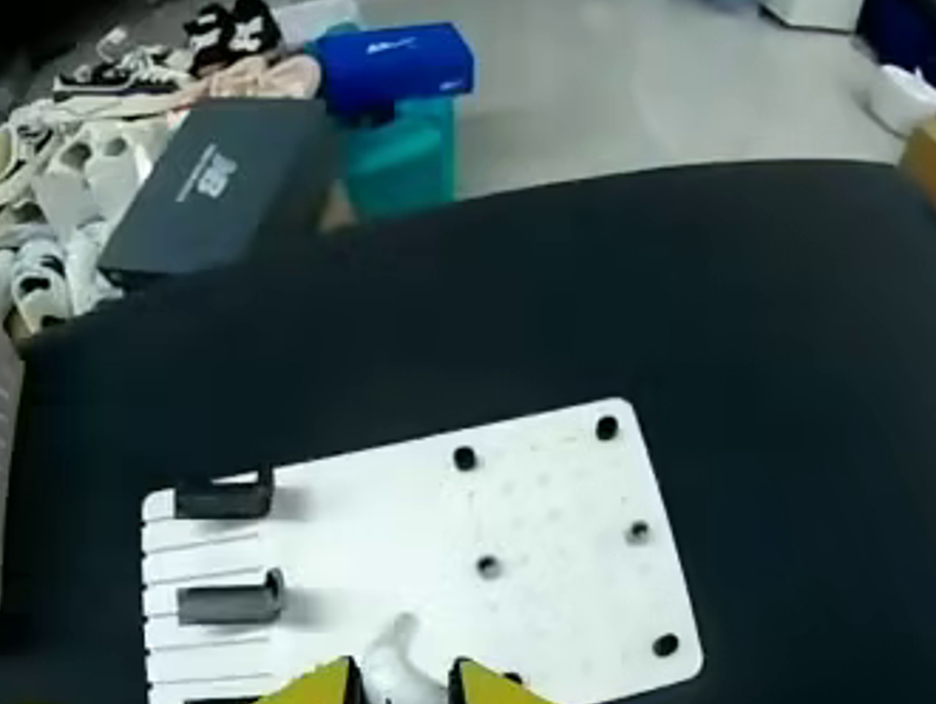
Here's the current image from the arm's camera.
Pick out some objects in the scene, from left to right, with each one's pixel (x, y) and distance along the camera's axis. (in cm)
- shoe: [151, 72]; 90.0 cm
- shoe: [208, 32]; 99.6 cm
- blue box: [378, 69]; 108.3 cm
- teal storage bin: [401, 166]; 113.0 cm

